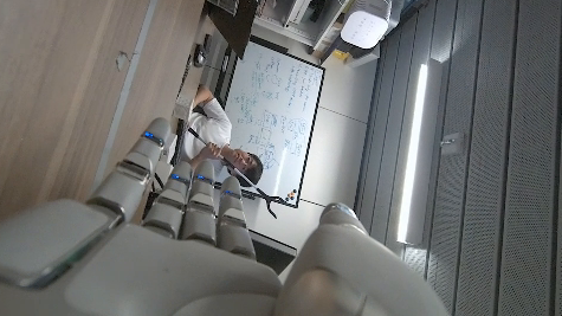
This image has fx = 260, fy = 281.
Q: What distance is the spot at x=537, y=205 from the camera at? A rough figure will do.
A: ~129cm.
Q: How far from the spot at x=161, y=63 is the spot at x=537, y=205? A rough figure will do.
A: ~162cm.
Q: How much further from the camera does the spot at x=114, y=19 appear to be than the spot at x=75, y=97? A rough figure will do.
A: ~3cm.
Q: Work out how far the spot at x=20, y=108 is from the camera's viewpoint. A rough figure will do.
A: ~13cm.
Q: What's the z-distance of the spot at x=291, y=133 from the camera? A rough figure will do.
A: ~223cm.
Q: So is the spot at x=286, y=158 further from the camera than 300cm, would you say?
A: No.
